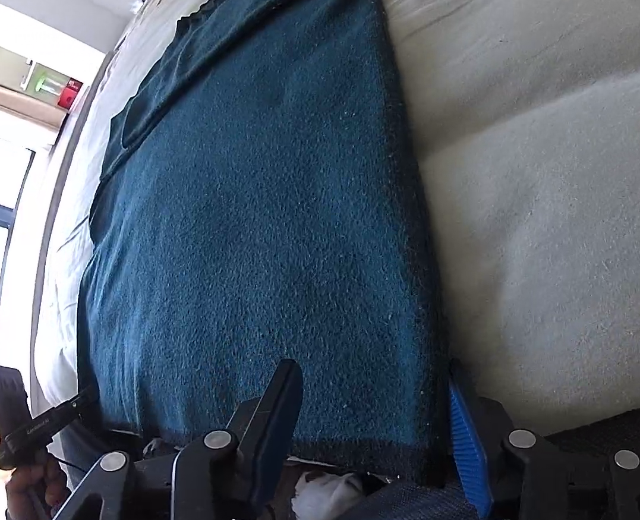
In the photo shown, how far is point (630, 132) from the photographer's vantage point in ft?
0.326

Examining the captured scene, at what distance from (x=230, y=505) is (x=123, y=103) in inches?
30.09

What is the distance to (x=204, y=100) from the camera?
1.093 ft

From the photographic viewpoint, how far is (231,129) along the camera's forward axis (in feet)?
0.914

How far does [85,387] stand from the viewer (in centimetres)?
41.1

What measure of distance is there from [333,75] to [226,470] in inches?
8.53

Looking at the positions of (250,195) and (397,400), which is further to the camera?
(250,195)

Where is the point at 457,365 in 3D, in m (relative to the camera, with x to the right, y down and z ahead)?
(0.044, 0.034, 0.110)

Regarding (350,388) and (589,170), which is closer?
(589,170)

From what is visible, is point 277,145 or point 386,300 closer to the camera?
point 386,300

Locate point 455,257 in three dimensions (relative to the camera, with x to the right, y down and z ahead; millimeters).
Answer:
(54, -1, 141)

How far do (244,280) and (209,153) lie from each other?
13.5 centimetres

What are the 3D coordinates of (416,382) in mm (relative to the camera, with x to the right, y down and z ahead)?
(34, 45, 125)

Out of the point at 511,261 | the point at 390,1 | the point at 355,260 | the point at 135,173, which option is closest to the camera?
the point at 511,261

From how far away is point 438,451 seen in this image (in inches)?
4.37

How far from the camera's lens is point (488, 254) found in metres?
0.131

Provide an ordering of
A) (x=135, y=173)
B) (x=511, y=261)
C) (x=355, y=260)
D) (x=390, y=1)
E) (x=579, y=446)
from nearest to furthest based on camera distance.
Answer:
(x=579, y=446) < (x=511, y=261) < (x=355, y=260) < (x=390, y=1) < (x=135, y=173)

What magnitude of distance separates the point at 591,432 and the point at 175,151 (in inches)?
15.26

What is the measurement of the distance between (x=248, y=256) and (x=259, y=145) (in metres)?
0.079

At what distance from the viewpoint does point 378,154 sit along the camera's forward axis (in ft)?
0.561

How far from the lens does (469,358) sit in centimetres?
12.5

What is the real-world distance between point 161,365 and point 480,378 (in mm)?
240

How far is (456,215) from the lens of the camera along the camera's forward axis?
145 mm
